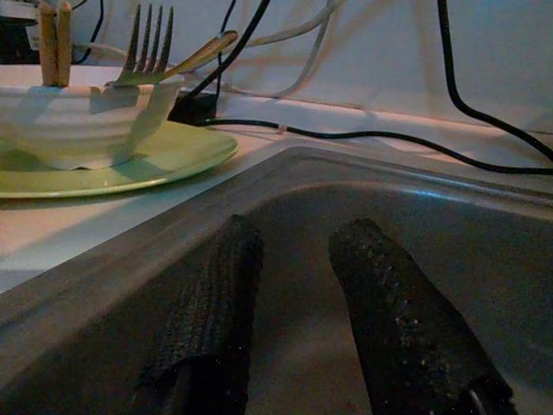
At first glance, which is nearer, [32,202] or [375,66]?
[32,202]

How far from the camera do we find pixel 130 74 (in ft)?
0.634

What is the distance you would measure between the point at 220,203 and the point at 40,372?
137 mm

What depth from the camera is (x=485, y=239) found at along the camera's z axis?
0.270 metres

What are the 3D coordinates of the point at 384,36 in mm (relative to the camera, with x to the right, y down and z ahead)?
(107, -162, 335)

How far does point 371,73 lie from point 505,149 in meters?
0.145

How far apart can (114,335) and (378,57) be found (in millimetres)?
331

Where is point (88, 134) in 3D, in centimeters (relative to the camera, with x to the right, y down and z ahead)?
(-12.3, -4.6, 22.9)

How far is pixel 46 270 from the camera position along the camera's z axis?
160 mm

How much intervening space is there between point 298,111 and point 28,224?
288 mm

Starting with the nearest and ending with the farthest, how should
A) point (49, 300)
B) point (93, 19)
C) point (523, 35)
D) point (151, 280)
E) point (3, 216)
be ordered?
point (49, 300) → point (151, 280) → point (3, 216) → point (523, 35) → point (93, 19)

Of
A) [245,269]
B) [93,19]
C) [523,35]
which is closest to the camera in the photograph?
[245,269]

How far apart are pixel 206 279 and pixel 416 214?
249mm

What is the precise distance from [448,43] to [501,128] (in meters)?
0.086

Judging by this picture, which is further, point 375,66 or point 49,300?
point 375,66

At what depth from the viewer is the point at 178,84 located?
0.828ft

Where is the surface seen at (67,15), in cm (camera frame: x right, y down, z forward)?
(-9.9, -9.0, 16.6)

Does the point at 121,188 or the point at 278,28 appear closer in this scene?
the point at 121,188

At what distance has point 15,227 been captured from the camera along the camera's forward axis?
0.633 feet

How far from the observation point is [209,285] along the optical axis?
0.229ft

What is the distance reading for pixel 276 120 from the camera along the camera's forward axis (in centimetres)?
41.2

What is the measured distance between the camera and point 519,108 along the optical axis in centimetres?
30.3

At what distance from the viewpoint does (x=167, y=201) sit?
0.762 feet
